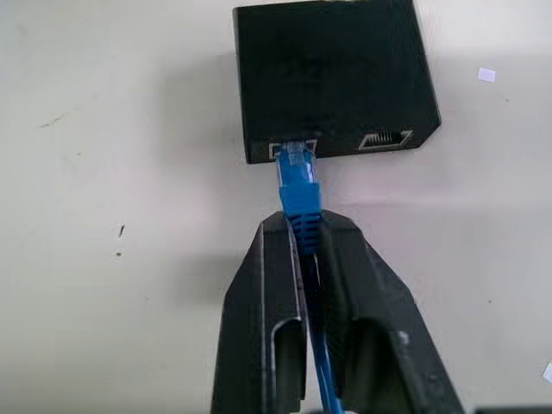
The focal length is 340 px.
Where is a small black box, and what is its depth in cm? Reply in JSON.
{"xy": [334, 72], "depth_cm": 9.9}
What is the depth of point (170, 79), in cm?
12.2
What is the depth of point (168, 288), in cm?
10.8
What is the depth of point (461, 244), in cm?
10.7
